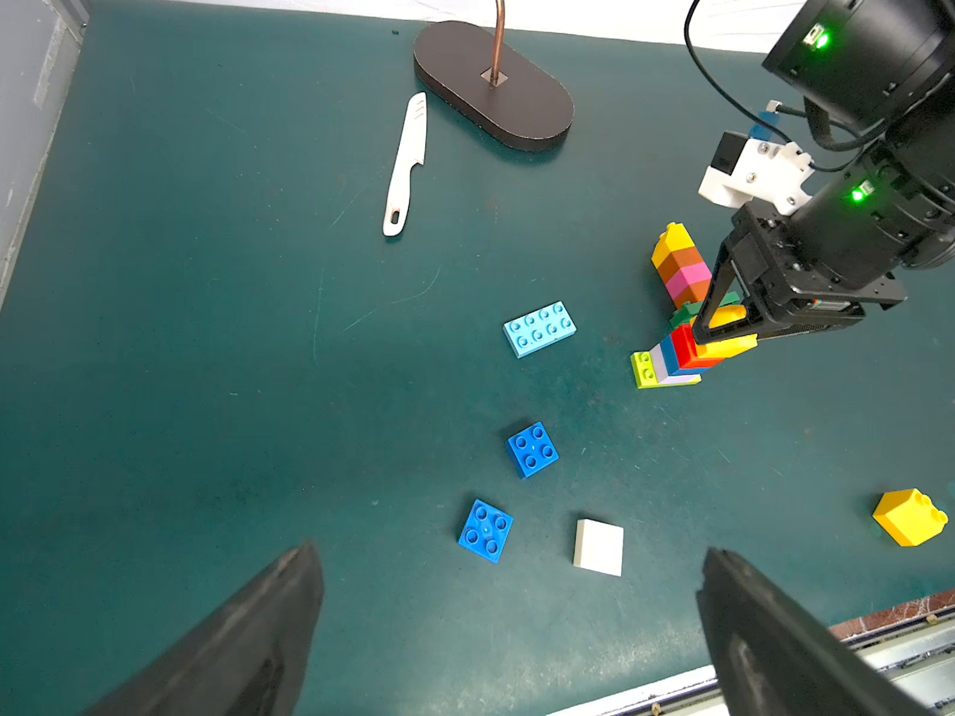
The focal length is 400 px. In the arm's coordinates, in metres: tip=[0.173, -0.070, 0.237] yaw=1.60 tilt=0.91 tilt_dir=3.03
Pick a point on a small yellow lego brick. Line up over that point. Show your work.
Small yellow lego brick: at (909, 518)
Going straight down, the gripper lands at: (460, 553)
Offset right in the image: about 0.383 m
Offset up in the image: about 0.022 m
Image right, in the arm's axes = (cos(yaw), sin(yaw)) = (cos(1.60), sin(1.60)) = (-0.029, 1.000)
Image up, in the arm's axes = (-sin(yaw), cos(yaw)) = (-1.000, -0.029)
Move = offset right * image right + offset up * image up = 0.383 * (-0.029, 1.000) + 0.022 * (-1.000, -0.029) = (-0.033, 0.382) m
Goal = tip + move = (0.173, -0.070) + (-0.033, 0.382) = (0.140, 0.312) m
Distance to move = sqrt((-0.033)^2 + 0.382^2) = 0.383 m
Lined up to begin with (within 0.02 m)? 0.383 >= 0.02, so no
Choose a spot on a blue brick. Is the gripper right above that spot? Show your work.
Blue brick: at (488, 523)
Going straight down, the gripper lands at: (460, 553)
Offset right in the image: about 0.020 m
Offset up in the image: about 0.018 m
Image right, in the arm's axes = (cos(yaw), sin(yaw)) = (cos(1.60), sin(1.60)) = (-0.029, 1.000)
Image up, in the arm's axes = (-sin(yaw), cos(yaw)) = (-1.000, -0.029)
Move = offset right * image right + offset up * image up = 0.020 * (-0.029, 1.000) + 0.018 * (-1.000, -0.029) = (-0.019, 0.019) m
Goal = tip + move = (0.173, -0.070) + (-0.019, 0.019) = (0.154, -0.051) m
Distance to move = sqrt((-0.019)^2 + 0.019^2) = 0.027 m
Lined up (within 0.02 m)? 0.027 >= 0.02, so no
